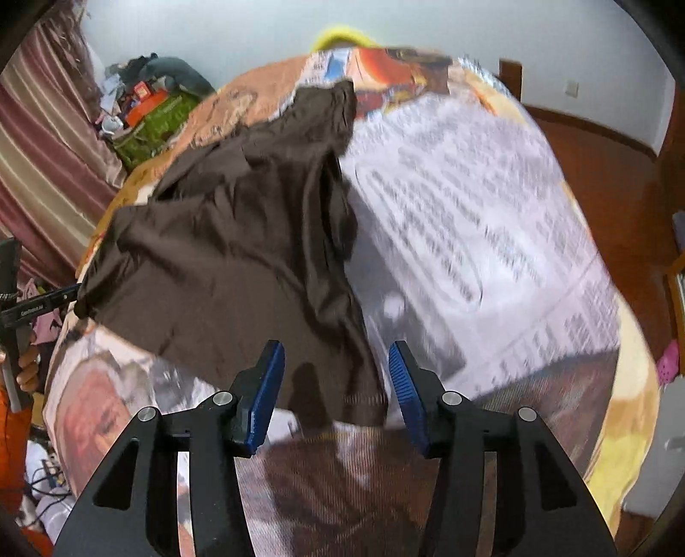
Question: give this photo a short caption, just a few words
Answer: brown garment on a printed bedspread

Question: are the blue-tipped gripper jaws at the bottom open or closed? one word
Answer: open

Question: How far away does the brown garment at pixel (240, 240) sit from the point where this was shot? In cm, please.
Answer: 18.4

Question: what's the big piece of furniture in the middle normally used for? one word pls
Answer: sleeping

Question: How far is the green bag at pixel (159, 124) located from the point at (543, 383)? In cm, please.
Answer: 170.9

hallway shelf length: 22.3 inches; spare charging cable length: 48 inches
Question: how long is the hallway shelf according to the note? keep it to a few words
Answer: 22.3 inches

